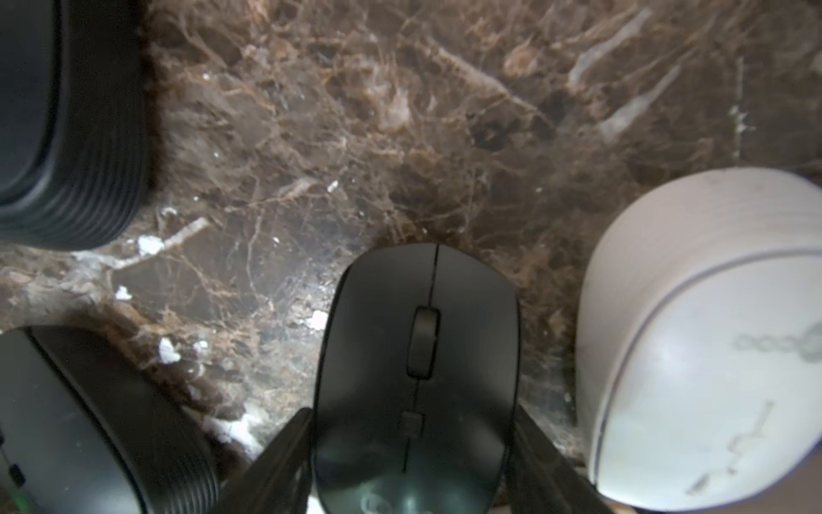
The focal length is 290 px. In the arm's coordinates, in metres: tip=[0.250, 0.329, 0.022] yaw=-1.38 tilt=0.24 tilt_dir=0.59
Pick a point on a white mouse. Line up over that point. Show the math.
White mouse: at (703, 338)
Where the gripper would land: (410, 420)
Offset right in the picture ≈ 0.065 m
Offset up in the picture ≈ 0.041 m
Picture right, in the arm's axes = (cos(yaw), sin(yaw)) = (cos(-1.38), sin(-1.38)) = (0.190, -0.982)
Picture up, in the arm's axes = (-sin(yaw), cos(yaw)) = (0.982, 0.190)
Move = offset right · picture right + offset up · picture up = 0.065 · (0.190, -0.982) + 0.041 · (0.982, 0.190) = (0.053, -0.056) m
New position = tip + move = (0.250, 0.329) + (0.053, -0.056) = (0.303, 0.273) m
Length of the move = √(0.053² + (-0.056)²) = 0.077 m
Lined up before the move (within 0.02 m)? 0.077 ≥ 0.02, so no
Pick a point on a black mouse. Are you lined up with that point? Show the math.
Black mouse: at (418, 338)
Where the gripper would land: (410, 420)
Offset right in the picture ≈ 0.002 m
Offset up in the picture ≈ 0.031 m
Picture right, in the arm's axes = (cos(yaw), sin(yaw)) = (cos(-1.38), sin(-1.38)) = (0.190, -0.982)
Picture up, in the arm's axes = (-sin(yaw), cos(yaw)) = (0.982, 0.190)
Move = offset right · picture right + offset up · picture up = 0.002 · (0.190, -0.982) + 0.031 · (0.982, 0.190) = (0.031, 0.004) m
New position = tip + move = (0.250, 0.329) + (0.031, 0.004) = (0.281, 0.333) m
Length of the move = √(0.031² + 0.004²) = 0.031 m
Lined up (within 0.02 m)? 0.031 ≥ 0.02, so no
